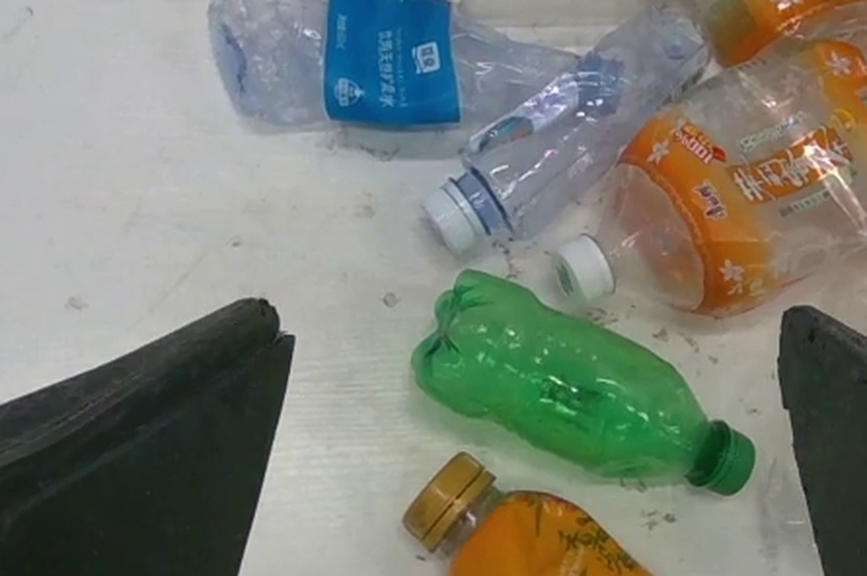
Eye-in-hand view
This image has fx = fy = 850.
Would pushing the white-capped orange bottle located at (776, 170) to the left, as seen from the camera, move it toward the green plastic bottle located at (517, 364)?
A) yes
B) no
A)
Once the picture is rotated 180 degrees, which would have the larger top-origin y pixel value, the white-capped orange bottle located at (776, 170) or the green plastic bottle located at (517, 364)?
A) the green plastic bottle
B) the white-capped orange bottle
B)
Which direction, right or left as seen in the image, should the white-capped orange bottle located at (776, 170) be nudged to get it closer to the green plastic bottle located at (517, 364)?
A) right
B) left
B)
